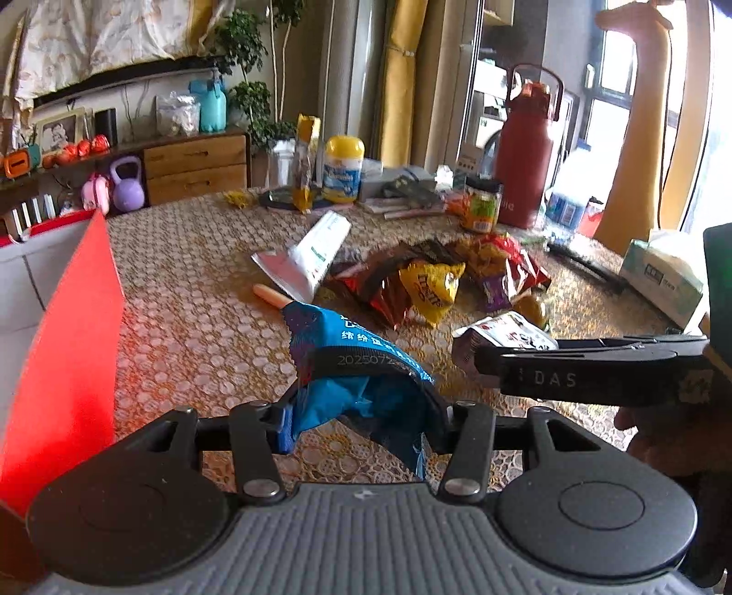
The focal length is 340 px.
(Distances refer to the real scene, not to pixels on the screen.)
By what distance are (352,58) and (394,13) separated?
0.31 m

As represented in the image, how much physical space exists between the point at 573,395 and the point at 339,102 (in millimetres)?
1686

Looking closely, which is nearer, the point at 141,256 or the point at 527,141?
the point at 141,256

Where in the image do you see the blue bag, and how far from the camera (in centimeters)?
[352, 366], 12.9 centimeters

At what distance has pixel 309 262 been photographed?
0.33 m

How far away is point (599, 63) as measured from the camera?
1.57 meters

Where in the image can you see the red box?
(69, 357)

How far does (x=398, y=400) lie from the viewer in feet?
0.43

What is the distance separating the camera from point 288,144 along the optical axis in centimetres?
149.4

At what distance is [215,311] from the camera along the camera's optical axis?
0.989ft

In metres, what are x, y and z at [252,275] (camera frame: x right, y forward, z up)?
(-0.120, 0.355, 0.033)

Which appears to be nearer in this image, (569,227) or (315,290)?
(315,290)

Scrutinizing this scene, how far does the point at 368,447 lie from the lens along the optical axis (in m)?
0.21

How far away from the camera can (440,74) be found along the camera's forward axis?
1.29 m

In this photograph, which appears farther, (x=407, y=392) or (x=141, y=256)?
(x=141, y=256)

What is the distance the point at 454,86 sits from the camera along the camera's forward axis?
133.4cm

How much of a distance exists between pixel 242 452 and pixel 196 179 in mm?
1625

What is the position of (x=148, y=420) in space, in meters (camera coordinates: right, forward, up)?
(-0.151, 0.196, -0.080)

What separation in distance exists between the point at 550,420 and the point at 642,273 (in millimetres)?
494
